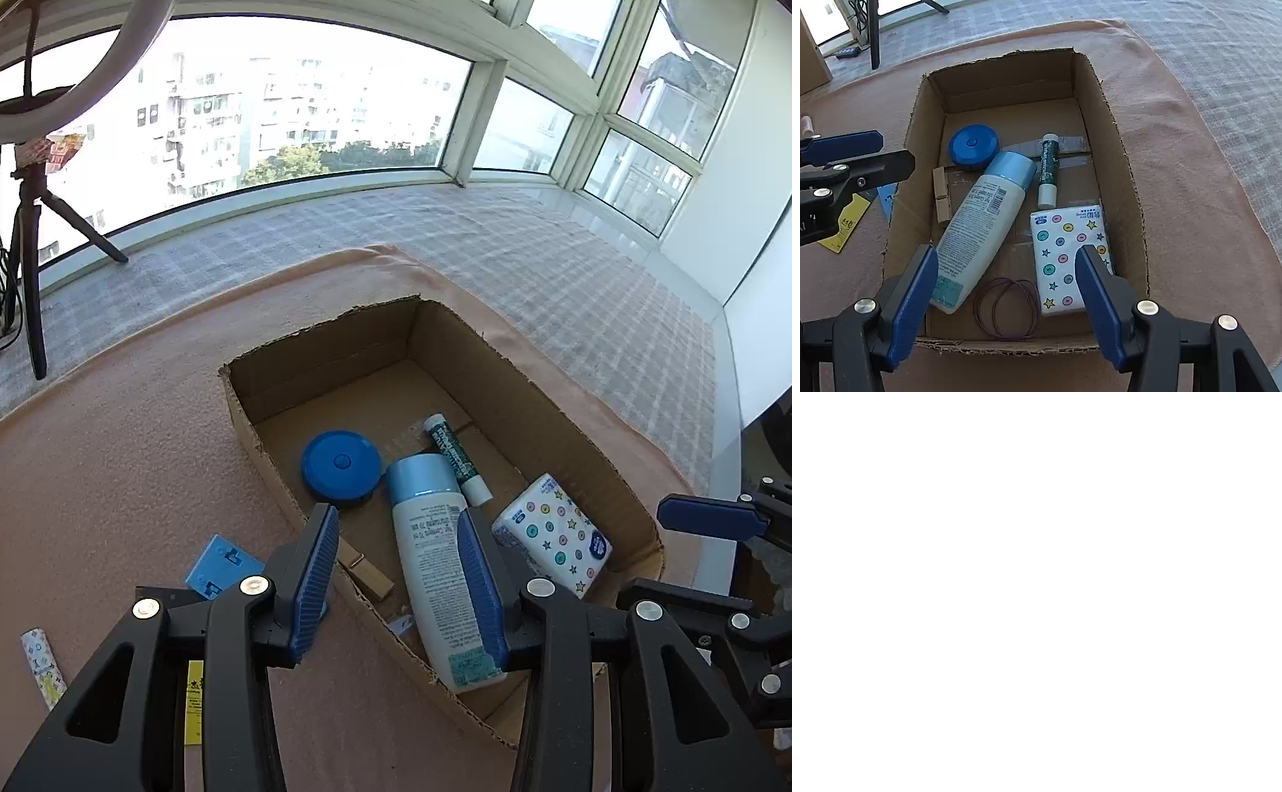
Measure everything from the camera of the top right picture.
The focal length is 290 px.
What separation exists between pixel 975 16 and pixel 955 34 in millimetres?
64

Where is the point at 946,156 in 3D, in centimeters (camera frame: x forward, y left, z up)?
(26.7, 9.1, 3.7)

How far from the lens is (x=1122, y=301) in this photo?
82mm

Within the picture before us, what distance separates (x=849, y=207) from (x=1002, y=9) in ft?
1.34

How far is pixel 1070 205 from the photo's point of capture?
237mm

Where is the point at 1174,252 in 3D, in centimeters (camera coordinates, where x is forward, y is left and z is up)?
(21.7, -11.1, -4.7)

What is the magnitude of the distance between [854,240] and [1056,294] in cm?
20.6

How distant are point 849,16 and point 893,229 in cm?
46.6

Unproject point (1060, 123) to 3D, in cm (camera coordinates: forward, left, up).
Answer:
(27.8, -2.0, 7.1)

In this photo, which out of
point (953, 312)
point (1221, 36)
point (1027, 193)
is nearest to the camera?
point (953, 312)

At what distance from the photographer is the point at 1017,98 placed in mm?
291

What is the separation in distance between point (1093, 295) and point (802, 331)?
95 mm

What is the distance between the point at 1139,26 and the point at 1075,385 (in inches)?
18.18

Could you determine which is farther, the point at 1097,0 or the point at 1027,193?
the point at 1097,0

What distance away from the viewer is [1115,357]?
7.0 centimetres

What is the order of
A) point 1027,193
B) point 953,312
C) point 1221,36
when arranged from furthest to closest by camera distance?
point 1221,36
point 1027,193
point 953,312

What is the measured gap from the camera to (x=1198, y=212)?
23.1 cm

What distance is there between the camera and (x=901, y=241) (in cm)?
18.8

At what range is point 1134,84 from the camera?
1.009 ft

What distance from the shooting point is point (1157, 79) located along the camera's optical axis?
0.31 m

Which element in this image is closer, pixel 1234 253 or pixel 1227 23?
pixel 1234 253

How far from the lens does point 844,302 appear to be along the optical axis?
213 mm

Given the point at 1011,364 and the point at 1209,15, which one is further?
the point at 1209,15
